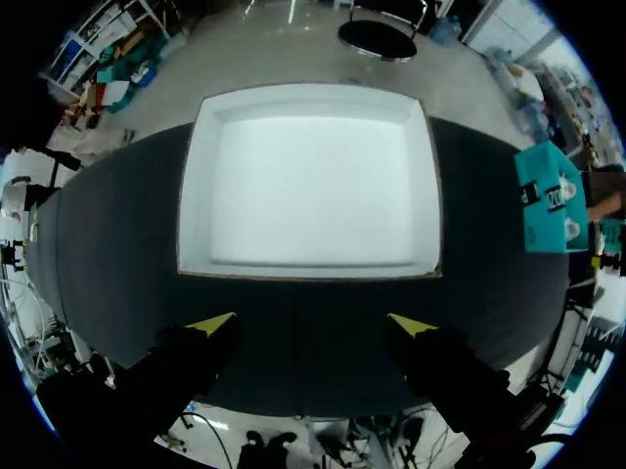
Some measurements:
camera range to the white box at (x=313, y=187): 35.3 cm.
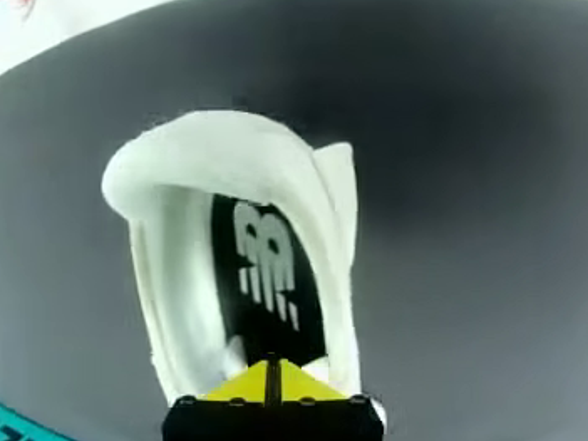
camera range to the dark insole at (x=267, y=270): 15.8 cm.
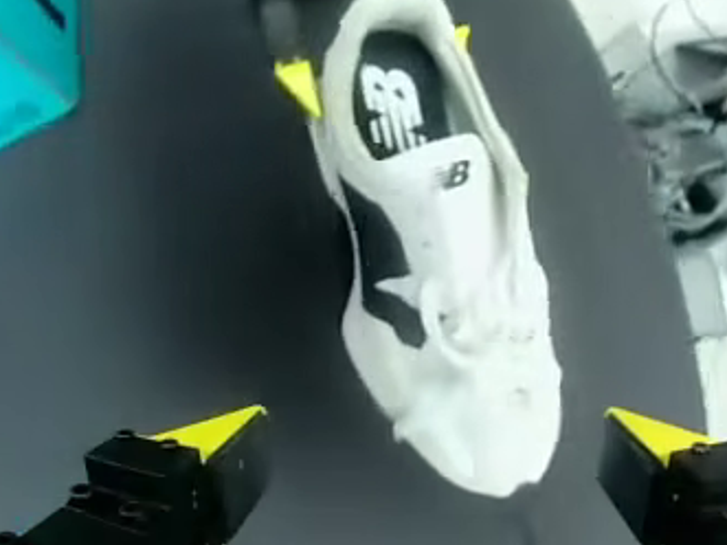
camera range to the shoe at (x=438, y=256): 20.5 cm.
